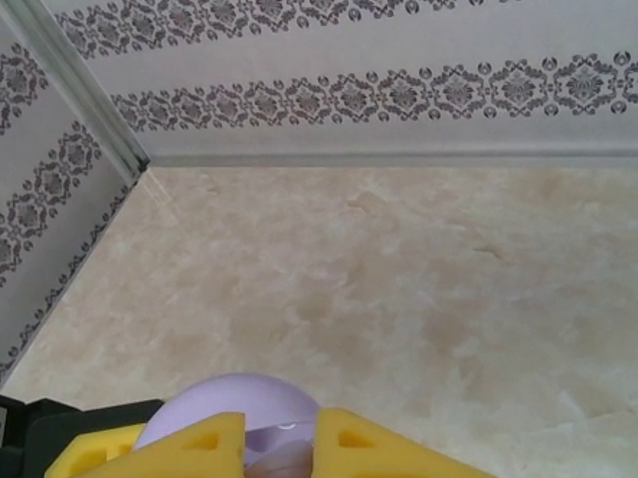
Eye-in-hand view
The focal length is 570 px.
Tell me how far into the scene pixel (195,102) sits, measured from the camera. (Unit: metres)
0.757m
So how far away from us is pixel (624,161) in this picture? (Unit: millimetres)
579mm
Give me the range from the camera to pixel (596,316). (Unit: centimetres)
48.5cm
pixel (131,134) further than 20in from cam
yes
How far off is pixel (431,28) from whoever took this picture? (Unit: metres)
0.563m
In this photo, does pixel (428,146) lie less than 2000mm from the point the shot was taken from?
yes
